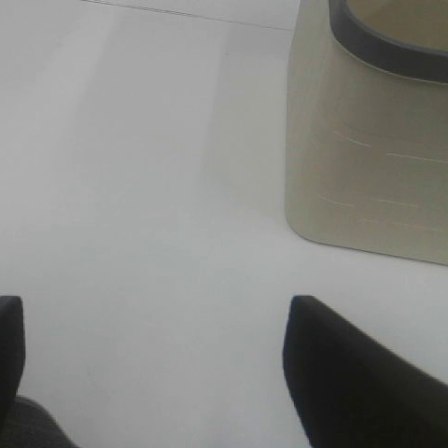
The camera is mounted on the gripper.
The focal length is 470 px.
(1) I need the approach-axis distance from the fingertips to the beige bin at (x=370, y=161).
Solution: 22.0 cm
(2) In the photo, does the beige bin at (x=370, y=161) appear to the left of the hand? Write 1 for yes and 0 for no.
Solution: 0
